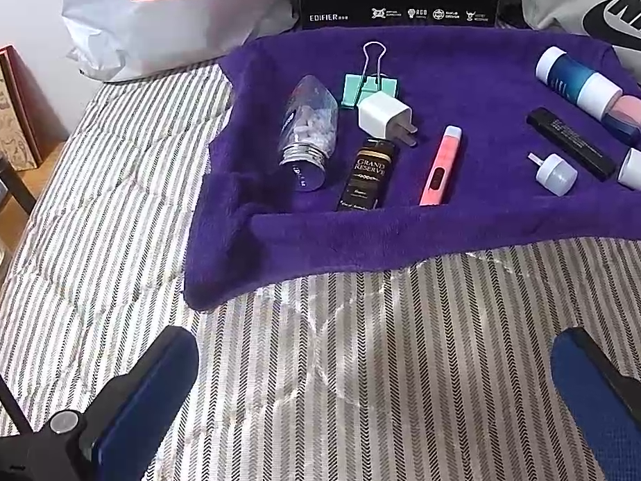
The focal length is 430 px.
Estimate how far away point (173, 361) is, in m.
0.086
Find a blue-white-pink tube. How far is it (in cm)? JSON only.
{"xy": [590, 91], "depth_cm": 31.3}
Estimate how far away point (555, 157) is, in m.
0.268
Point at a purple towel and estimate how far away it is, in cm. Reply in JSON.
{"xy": [451, 232], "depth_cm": 23.4}
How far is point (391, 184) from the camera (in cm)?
28.1
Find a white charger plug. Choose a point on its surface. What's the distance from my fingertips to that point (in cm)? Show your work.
Where the fingertips would meet: at (374, 318), depth ≈ 13.1 cm
White charger plug: at (383, 114), depth ≈ 28.6 cm
Forward = object depth - fingertip depth = 28.6 - 13.1 = 15.5 cm
Right of the fingertips ≈ 0.5 cm
Down from the fingertips ≈ -9.8 cm
Distance = sqrt(forward^2 + right^2 + down^2) = sqrt(15.5^2 + 0.5^2 + (-9.8)^2) = 18.3 cm
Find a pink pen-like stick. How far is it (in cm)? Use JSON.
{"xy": [441, 165], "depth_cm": 27.2}
